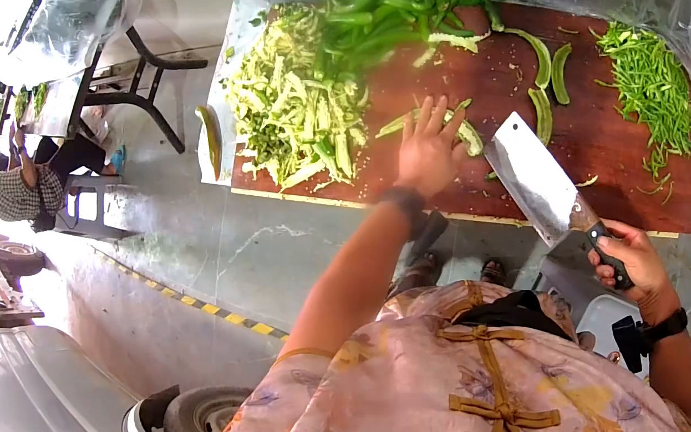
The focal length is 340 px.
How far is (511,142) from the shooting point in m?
0.43

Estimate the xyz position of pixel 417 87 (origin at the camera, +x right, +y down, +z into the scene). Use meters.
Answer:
(0.113, -0.209, 0.519)

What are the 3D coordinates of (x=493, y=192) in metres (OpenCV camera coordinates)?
(0.225, -0.034, 0.484)

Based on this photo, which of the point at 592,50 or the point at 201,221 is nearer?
the point at 592,50

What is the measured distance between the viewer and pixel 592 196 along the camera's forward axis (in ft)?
1.44

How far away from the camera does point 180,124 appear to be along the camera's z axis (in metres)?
1.53

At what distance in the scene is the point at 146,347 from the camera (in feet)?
4.96

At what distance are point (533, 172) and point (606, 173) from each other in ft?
0.53

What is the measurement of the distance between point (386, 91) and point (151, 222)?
1.50 metres

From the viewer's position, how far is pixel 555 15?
0.46 m

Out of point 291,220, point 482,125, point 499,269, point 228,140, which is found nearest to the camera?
point 482,125

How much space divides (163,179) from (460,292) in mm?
1563

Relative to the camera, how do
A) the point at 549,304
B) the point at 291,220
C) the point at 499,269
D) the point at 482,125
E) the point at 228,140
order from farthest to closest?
the point at 291,220
the point at 499,269
the point at 228,140
the point at 482,125
the point at 549,304

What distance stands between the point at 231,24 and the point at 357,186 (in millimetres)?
481

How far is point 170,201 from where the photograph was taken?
4.983 feet

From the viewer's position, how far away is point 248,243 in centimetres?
140.0

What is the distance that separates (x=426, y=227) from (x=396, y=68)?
275 mm

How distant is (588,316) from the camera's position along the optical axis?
0.64m

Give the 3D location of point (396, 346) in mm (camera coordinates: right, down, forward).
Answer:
(37, 103, 253)

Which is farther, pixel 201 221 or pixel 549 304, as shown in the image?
pixel 201 221

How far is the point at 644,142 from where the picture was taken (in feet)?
1.32

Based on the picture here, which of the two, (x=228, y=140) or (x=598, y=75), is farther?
(x=228, y=140)

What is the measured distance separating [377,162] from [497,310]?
0.30m
